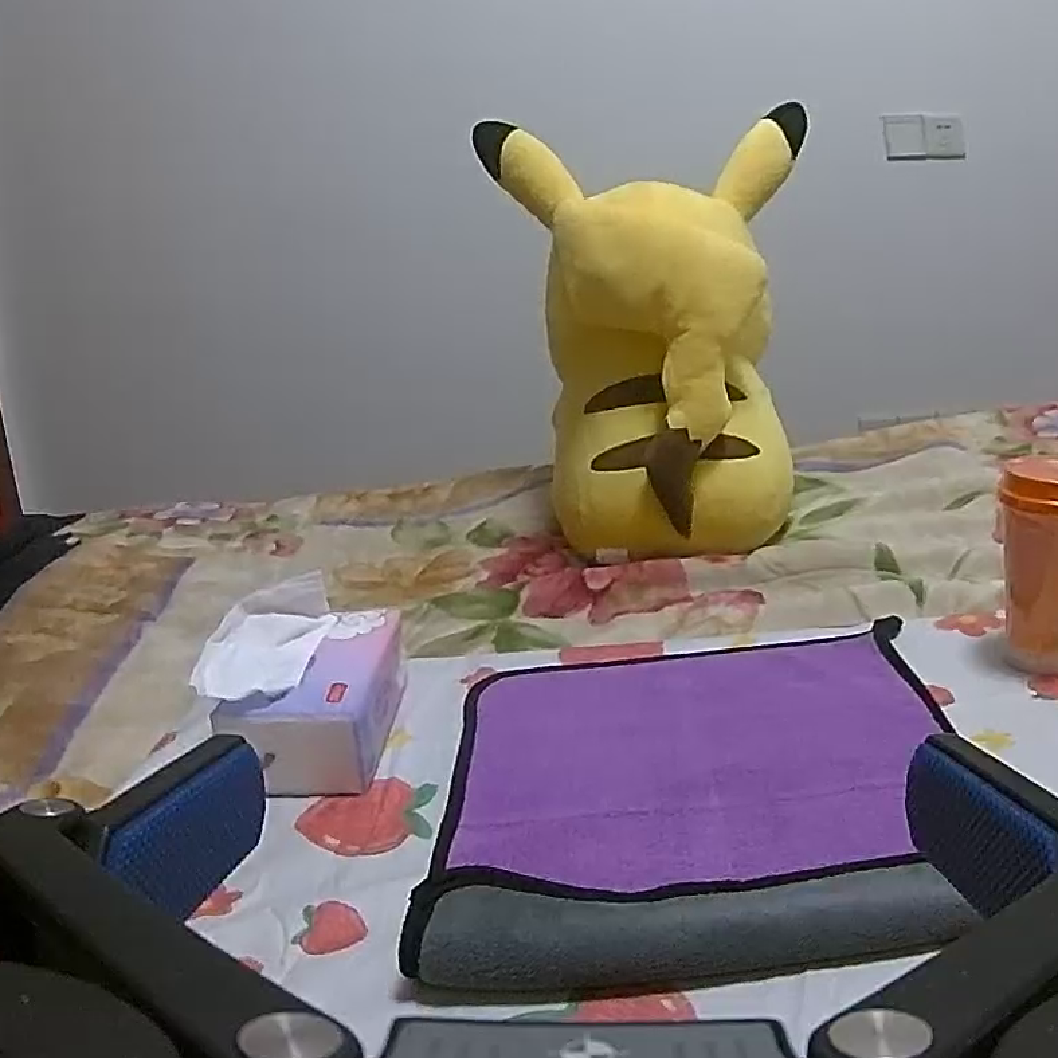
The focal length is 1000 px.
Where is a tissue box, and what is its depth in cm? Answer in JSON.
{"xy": [317, 737], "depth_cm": 54.6}
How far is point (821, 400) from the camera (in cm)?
197.2
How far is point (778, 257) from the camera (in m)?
1.89
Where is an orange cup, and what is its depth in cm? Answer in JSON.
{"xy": [1055, 508], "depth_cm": 58.5}
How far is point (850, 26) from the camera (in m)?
1.75
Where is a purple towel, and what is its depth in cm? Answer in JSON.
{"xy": [713, 768], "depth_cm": 55.3}
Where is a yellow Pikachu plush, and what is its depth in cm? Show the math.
Position in the image: (667, 435)
Opposite edges: (643, 181), (666, 554)
Span in pixels = √((666 - 643)² + (554 - 181)²) = 374 px
True span ≈ 35.6 cm
Distance = focal length · true span / span in pixels = 1000 · 35.6 / 374 = 95.2 cm
